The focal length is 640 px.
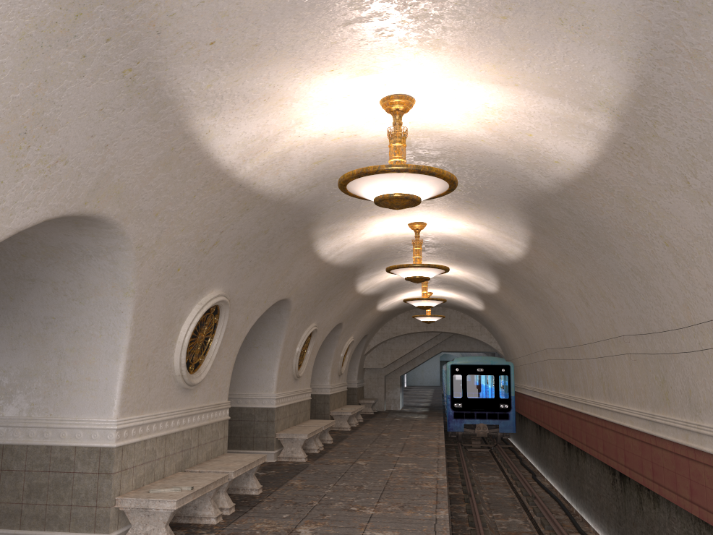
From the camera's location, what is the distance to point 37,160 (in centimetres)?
392

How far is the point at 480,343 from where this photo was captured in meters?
26.3

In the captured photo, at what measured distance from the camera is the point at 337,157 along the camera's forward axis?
6.70 metres

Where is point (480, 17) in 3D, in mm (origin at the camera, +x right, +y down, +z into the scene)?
(792, -1597, 4094)

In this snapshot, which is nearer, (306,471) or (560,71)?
(560,71)

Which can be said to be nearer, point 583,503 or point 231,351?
point 231,351

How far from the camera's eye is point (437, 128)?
611cm

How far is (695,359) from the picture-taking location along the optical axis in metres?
6.22

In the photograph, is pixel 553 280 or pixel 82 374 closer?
pixel 82 374

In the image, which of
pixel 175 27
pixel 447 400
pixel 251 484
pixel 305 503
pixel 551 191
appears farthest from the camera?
pixel 447 400

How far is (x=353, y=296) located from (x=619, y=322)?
780cm

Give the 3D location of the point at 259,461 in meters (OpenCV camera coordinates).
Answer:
(-1.32, 2.64, 8.74)

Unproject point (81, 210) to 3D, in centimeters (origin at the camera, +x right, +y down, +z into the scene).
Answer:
(-198, -41, 461)

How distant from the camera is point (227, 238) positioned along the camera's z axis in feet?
23.1

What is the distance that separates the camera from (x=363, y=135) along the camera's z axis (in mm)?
6247

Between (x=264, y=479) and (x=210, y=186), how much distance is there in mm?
5743

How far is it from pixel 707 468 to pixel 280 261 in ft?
18.6

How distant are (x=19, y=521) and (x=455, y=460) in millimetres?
14982

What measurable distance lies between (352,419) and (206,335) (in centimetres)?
1135

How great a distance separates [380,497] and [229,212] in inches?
179

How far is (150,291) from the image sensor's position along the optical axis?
20.4 feet

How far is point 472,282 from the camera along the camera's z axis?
1561 centimetres

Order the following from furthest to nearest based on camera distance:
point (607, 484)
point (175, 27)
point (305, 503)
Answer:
1. point (607, 484)
2. point (305, 503)
3. point (175, 27)
